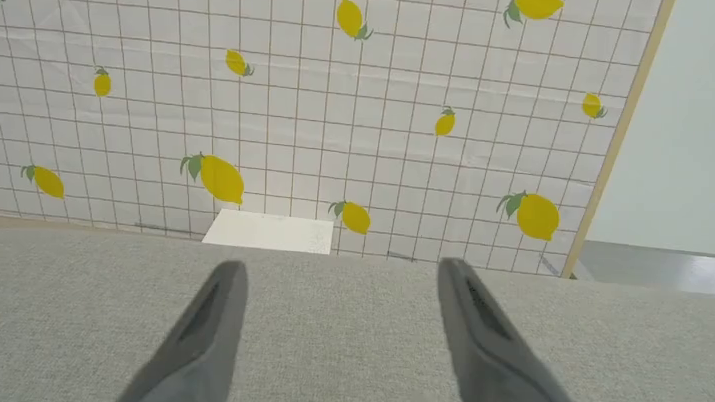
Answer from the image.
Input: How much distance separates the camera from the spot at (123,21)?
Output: approximately 0.806 metres
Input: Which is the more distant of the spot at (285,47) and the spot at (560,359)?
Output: the spot at (285,47)
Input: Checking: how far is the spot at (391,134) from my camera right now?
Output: approximately 0.885 metres
